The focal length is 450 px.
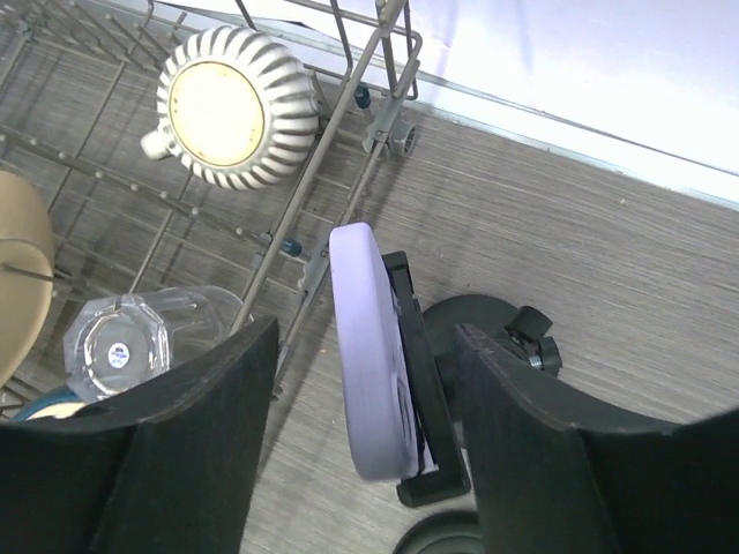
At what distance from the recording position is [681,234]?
0.336 m

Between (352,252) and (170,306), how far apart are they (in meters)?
0.166

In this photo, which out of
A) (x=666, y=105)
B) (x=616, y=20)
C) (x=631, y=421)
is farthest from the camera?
(x=666, y=105)

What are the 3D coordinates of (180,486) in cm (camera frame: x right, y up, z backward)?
(-3.0, -3.3, -7.0)

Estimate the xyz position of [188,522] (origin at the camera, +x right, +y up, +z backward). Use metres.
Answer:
(-0.031, -0.042, -0.076)

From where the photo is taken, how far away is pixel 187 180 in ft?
1.253

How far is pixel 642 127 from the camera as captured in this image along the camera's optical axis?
0.345 m

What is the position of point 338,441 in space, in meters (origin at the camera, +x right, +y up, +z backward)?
(-0.025, -0.126, -0.343)

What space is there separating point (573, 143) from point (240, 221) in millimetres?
282

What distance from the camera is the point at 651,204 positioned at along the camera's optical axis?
34.3cm

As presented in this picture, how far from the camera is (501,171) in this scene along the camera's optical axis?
14.33 inches

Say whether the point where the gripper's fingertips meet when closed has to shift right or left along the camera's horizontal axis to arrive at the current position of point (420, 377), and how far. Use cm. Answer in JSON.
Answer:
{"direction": "right", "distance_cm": 2.0}

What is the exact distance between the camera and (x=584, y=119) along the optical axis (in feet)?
1.202

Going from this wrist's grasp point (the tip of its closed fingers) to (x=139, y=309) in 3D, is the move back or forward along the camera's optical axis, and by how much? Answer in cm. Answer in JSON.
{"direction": "forward", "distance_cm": 9.2}

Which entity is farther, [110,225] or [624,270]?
[110,225]

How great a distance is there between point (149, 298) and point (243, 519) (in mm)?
177

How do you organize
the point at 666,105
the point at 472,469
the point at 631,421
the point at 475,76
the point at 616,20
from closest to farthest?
the point at 631,421, the point at 472,469, the point at 616,20, the point at 666,105, the point at 475,76

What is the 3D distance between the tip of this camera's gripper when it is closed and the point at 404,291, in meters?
0.034

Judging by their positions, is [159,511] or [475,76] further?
[475,76]

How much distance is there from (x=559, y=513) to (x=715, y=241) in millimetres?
357

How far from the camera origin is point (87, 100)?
1.397 ft

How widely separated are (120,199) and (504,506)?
1.373ft

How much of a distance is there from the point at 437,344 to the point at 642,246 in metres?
0.173

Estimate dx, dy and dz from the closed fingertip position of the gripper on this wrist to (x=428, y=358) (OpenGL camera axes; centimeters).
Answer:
(2.4, -1.2, -1.5)

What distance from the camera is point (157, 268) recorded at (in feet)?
1.246

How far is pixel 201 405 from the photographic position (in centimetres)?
7.8
